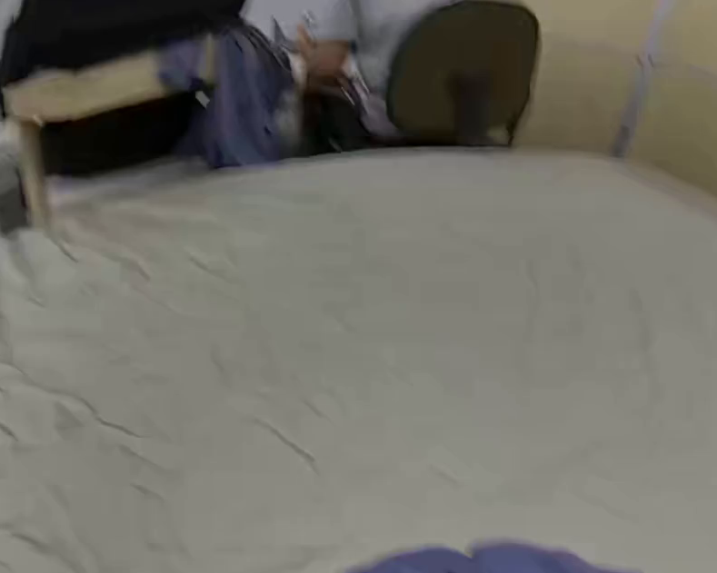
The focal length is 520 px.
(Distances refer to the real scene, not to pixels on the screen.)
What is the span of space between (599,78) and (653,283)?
4.612 feet

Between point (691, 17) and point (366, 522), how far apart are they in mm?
1663

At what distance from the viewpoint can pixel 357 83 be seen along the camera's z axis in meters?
1.374

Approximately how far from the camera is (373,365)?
16.66 inches

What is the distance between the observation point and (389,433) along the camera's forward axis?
356 mm

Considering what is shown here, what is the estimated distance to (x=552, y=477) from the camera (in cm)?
31.0

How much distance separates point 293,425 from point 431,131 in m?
1.075

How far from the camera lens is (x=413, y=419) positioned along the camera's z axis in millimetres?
366

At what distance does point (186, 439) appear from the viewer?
364mm

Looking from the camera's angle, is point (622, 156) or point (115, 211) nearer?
point (115, 211)

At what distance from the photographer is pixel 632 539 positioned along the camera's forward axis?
10.15 inches

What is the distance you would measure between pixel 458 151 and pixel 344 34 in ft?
1.974

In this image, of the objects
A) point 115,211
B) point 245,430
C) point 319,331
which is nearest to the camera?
point 245,430

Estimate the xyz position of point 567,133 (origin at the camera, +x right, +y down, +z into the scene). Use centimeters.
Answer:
(73.4, -60.9, 182.4)

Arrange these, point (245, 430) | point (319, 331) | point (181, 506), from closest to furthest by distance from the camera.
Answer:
point (181, 506)
point (245, 430)
point (319, 331)

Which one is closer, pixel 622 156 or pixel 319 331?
pixel 319 331

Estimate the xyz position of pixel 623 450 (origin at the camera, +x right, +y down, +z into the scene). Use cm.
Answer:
(19.0, 11.6, 32.5)

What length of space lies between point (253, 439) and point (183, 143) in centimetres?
97.3

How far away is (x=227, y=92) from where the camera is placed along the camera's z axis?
1002 millimetres

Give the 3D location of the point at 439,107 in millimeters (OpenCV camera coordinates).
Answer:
(172, -448, 1258)

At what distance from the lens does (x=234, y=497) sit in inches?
12.42

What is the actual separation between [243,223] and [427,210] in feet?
0.807

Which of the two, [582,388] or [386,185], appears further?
[386,185]
